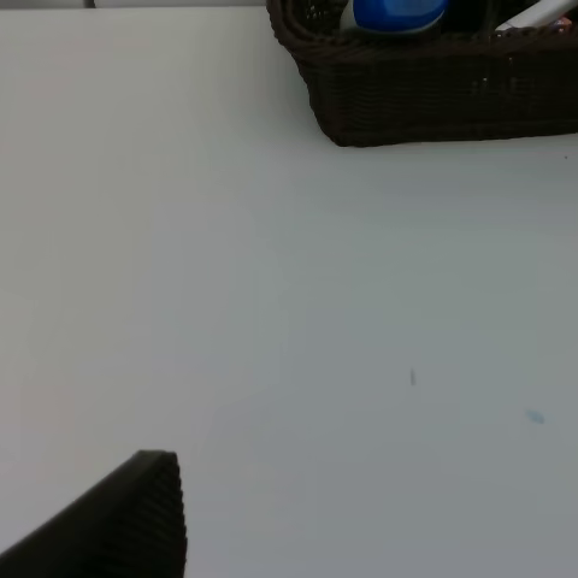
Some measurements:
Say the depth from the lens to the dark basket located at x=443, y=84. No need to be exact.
0.49 m.
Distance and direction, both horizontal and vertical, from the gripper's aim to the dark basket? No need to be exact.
Right by 0.03 m, up by 0.01 m.
